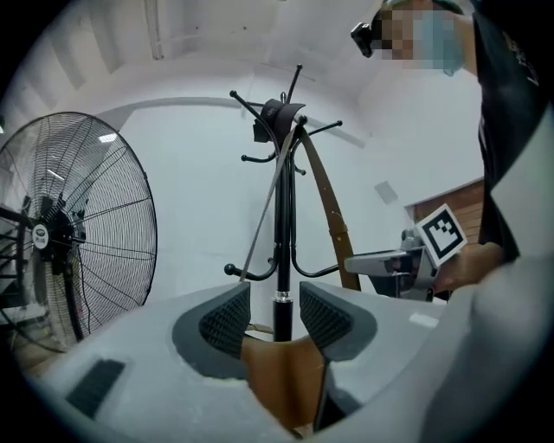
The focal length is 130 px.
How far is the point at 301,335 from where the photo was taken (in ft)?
1.847

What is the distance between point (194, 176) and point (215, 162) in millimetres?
151

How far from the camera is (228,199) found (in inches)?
26.32

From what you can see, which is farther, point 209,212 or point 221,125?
point 221,125

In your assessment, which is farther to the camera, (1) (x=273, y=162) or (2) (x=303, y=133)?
(1) (x=273, y=162)

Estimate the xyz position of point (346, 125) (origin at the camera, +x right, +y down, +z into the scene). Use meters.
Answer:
(0.765, -1.056, 1.157)

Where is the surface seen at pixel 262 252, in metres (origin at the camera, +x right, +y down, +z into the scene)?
(-0.076, 0.165, 0.659)

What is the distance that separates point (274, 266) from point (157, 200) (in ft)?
2.366

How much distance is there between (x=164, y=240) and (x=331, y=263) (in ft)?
3.108

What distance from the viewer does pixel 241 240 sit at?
64.0 cm

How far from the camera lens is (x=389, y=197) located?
3.333 feet

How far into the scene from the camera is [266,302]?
604mm

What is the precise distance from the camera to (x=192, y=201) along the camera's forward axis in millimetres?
611

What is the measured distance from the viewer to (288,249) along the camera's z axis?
30.6 cm

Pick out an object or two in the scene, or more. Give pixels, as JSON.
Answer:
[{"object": "brown bag", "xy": [281, 381]}]

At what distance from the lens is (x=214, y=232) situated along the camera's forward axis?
0.610 meters

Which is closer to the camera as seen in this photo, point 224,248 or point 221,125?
point 224,248

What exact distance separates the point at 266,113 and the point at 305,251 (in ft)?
2.204
